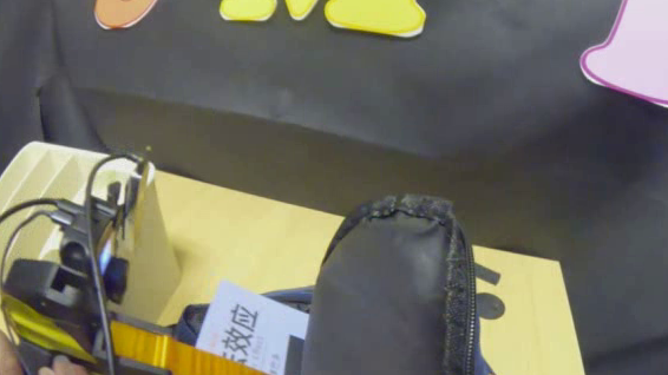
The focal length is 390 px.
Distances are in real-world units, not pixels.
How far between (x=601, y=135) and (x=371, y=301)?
0.451 m

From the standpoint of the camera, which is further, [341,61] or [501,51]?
[341,61]

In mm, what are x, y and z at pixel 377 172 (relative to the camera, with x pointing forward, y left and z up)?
(609, -67, 27)

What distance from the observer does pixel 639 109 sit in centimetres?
38.2

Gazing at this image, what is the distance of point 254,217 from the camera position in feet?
2.323

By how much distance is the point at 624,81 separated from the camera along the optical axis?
1.232ft

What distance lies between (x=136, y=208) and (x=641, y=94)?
0.641 meters

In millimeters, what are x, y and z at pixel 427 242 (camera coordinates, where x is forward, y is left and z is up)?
(157, -39, -26)

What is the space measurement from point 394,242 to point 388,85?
41.6 centimetres

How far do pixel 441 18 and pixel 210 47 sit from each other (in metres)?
0.401

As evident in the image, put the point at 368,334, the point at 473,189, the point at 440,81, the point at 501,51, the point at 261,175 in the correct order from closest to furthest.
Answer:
the point at 368,334 < the point at 501,51 < the point at 440,81 < the point at 473,189 < the point at 261,175

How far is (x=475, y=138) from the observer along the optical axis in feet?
1.676

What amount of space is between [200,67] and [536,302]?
0.736 meters

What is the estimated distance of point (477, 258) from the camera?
601 millimetres

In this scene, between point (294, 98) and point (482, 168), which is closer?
point (482, 168)

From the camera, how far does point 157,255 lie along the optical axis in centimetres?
49.3

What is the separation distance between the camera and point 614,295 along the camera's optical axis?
0.523 m

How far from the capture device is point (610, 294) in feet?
1.725

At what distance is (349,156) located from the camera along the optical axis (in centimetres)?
61.2

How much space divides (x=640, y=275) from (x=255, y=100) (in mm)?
729

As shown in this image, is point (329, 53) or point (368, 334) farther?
point (329, 53)

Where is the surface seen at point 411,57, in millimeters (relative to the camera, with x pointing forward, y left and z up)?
(499, -92, 203)

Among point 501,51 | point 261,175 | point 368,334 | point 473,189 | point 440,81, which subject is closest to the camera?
point 368,334
